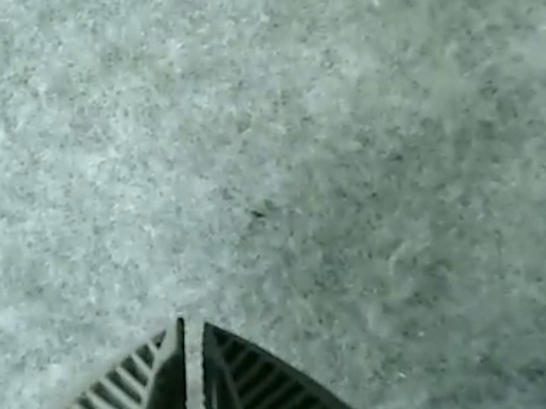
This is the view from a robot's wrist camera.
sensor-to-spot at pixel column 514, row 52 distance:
0.14 metres
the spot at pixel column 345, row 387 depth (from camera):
0.14 metres
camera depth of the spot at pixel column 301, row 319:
0.14 metres
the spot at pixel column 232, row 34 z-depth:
0.16 metres
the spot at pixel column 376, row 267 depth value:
0.14 metres
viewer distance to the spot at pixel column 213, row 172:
0.15 metres
